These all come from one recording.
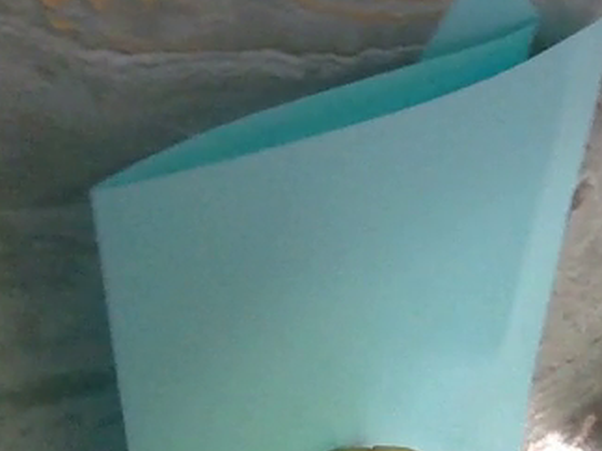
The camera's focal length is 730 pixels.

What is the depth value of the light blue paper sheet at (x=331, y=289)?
82 mm
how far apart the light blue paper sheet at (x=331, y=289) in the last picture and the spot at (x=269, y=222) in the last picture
12 mm
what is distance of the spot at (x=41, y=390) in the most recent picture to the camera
78 mm
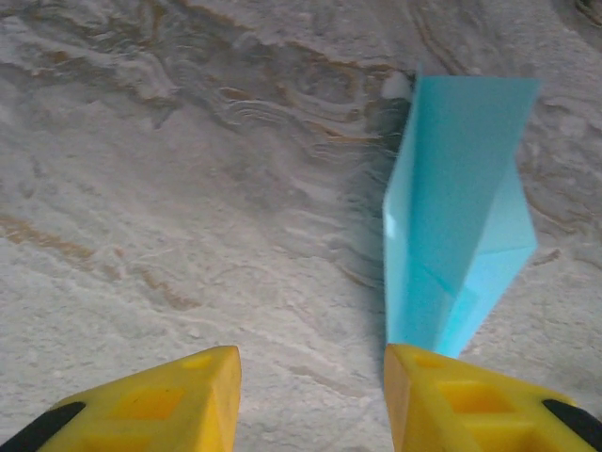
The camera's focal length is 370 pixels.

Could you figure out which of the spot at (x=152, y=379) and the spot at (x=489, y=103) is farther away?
the spot at (x=489, y=103)
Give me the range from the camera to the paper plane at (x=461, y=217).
174 mm
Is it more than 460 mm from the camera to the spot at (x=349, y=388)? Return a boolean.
false
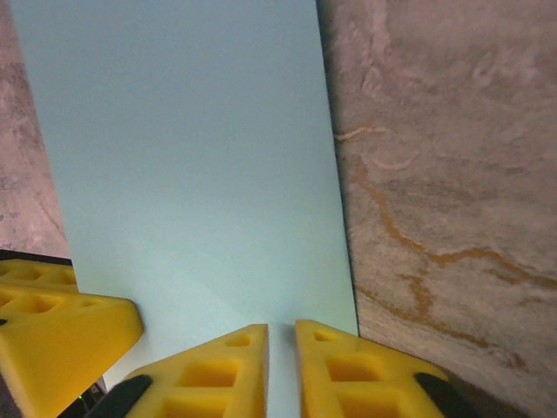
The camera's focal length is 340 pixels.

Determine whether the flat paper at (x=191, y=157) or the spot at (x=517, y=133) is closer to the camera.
the spot at (x=517, y=133)
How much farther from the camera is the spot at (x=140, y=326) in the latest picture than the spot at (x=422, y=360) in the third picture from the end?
20 mm
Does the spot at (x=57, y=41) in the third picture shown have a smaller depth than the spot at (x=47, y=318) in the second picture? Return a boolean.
true
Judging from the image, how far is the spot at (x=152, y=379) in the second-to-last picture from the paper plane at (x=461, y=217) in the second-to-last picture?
150 mm
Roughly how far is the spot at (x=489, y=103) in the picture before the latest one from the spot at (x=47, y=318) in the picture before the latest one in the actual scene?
222 mm
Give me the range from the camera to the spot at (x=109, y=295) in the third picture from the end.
71 mm
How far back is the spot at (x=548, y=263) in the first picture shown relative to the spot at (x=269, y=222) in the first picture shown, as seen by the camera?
54 mm
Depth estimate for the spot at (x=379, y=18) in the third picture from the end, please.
89 mm
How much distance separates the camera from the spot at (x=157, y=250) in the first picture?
71 mm
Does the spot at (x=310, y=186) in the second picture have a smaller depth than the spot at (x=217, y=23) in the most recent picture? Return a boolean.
false
